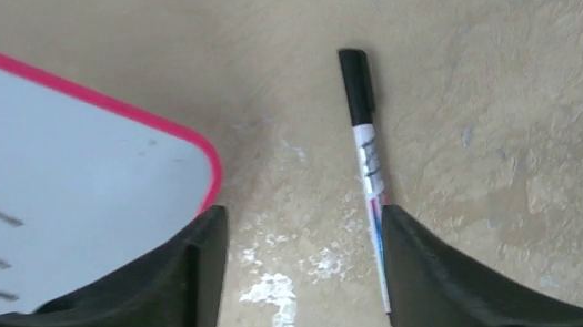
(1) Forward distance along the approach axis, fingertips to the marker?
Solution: about 4.3 inches
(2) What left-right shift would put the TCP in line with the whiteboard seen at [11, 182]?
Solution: 5.0 inches left
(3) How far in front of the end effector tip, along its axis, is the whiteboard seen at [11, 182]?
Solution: about 1.7 inches
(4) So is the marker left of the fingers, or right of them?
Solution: right
